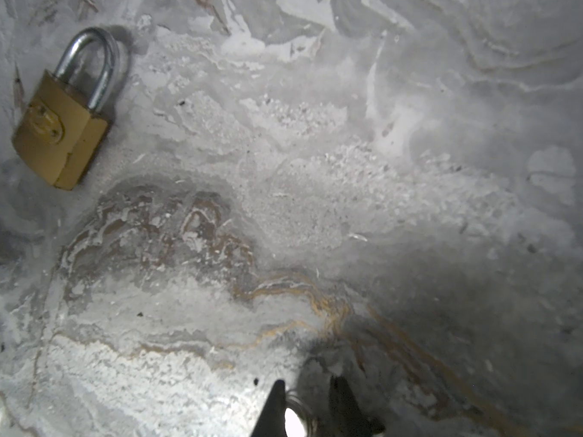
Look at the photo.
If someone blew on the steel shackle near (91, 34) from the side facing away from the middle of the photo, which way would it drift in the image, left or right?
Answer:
Right.
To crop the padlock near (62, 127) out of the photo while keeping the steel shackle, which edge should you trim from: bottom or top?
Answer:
Bottom.
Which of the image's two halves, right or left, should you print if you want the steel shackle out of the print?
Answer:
Right.
